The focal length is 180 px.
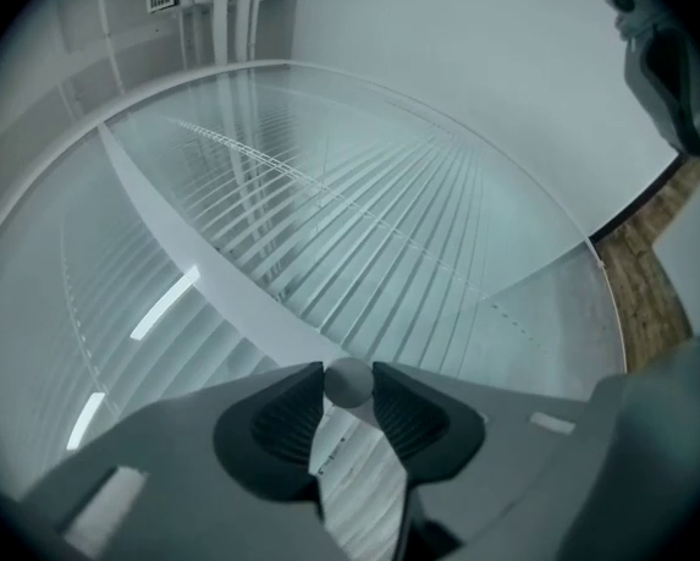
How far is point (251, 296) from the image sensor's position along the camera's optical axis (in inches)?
4.38

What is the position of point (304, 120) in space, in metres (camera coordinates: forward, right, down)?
(0.305, -0.095, -0.334)

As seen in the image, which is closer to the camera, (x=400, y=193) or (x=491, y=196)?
(x=400, y=193)

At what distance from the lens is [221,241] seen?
0.508 feet

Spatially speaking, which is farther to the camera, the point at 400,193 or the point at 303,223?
the point at 400,193

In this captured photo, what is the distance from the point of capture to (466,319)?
17.8 centimetres

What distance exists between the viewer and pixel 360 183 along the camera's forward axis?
0.244m

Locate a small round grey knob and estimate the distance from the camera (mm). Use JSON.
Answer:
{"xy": [350, 388], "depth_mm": 99}

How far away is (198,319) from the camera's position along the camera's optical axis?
0.361 feet

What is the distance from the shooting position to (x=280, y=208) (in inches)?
7.58

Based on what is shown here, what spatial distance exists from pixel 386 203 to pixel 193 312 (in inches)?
9.55

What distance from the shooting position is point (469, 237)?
9.63 inches

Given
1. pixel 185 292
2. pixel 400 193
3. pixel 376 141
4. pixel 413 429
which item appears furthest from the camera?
pixel 376 141

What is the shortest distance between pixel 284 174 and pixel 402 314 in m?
0.230

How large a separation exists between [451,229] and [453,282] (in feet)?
0.306

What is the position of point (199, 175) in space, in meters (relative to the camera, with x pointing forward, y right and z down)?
(0.188, -0.204, -0.141)

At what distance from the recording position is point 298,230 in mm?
184

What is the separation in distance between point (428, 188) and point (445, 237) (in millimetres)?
107
